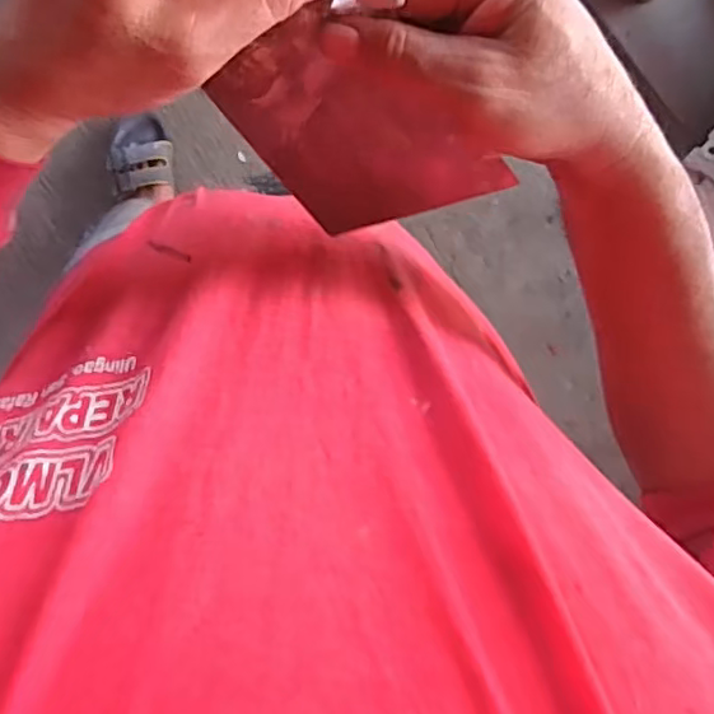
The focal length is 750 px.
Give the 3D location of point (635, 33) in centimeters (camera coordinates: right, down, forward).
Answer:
(28.8, -34.2, 73.5)

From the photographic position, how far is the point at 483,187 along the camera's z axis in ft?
1.08

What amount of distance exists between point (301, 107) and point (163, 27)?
97 mm

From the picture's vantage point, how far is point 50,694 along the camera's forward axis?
19.5 cm

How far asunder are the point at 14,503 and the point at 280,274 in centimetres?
15.0

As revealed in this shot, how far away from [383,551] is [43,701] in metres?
0.10

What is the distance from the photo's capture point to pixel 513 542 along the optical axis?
0.25 m

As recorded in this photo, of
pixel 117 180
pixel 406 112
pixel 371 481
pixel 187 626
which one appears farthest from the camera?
pixel 117 180

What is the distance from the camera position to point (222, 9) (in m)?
0.23

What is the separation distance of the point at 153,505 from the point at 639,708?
14.5 centimetres

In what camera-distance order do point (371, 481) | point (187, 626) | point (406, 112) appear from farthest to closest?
point (406, 112) → point (371, 481) → point (187, 626)

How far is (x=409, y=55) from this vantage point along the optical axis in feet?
0.88

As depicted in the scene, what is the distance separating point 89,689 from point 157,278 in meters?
0.19

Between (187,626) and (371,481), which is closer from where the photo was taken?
(187,626)

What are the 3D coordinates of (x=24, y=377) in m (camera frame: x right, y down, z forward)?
(-0.137, 0.004, 0.307)

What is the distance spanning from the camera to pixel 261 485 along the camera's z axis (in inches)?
9.95

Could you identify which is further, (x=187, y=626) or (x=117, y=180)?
(x=117, y=180)

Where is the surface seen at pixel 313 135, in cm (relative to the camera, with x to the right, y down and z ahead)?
(-2.1, -10.4, 32.6)

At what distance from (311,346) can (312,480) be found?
2.66 inches

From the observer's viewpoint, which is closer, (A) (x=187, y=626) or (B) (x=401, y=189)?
(A) (x=187, y=626)

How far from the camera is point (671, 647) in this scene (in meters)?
0.25

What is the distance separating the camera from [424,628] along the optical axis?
0.736ft

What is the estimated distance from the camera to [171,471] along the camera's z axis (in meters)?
0.25
